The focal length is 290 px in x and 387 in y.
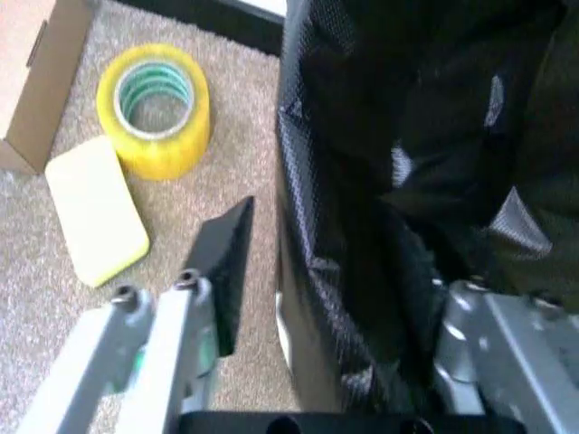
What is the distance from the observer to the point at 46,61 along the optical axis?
1.055ft

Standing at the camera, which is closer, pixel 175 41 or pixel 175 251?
pixel 175 251

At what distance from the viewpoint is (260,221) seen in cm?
36.1

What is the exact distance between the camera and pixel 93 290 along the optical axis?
1.006 ft

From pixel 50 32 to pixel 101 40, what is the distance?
0.233 feet

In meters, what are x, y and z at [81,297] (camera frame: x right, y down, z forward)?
(-0.215, 0.062, 0.302)

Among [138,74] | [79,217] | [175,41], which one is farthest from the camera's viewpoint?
[175,41]

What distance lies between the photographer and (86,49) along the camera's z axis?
38.2 centimetres

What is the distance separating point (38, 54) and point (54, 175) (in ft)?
0.34

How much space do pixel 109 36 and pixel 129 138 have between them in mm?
159

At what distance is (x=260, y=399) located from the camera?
0.996 feet

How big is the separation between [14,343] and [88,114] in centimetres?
20.3

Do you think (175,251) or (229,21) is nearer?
(175,251)

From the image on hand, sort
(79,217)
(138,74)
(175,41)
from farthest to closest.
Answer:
(175,41) > (138,74) > (79,217)

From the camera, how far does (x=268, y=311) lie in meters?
0.33

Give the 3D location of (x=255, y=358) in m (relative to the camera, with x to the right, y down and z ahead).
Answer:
(-0.035, 0.112, 0.314)

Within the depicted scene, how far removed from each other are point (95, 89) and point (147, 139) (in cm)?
11.9

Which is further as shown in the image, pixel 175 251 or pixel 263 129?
pixel 263 129

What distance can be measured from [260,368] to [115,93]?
279 mm

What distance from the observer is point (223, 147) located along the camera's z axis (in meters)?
0.38

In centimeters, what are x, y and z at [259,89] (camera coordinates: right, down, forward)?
(-4.1, -13.6, 41.4)

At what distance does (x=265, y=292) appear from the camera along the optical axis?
33.6 centimetres

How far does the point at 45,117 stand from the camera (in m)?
0.33
